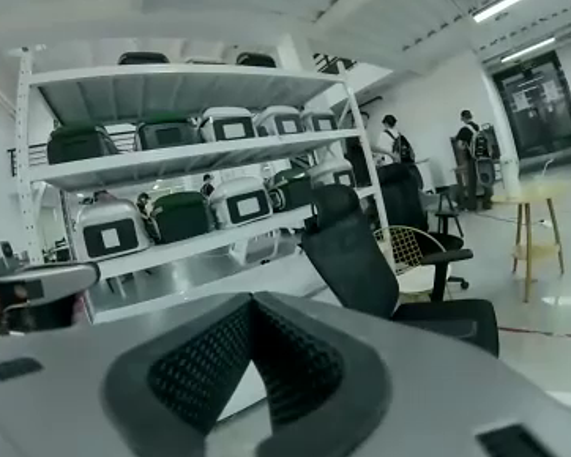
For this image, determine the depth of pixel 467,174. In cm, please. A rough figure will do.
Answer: 357 cm
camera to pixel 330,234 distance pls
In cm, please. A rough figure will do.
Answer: 100 cm
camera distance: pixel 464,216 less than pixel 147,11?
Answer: No
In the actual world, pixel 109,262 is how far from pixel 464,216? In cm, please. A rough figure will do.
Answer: 451 cm
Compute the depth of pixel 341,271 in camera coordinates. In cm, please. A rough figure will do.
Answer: 95 cm
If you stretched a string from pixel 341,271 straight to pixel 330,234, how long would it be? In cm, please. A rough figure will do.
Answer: 16 cm
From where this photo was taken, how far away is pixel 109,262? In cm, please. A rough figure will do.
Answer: 85 cm
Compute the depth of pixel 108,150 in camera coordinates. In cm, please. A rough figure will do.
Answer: 88 cm
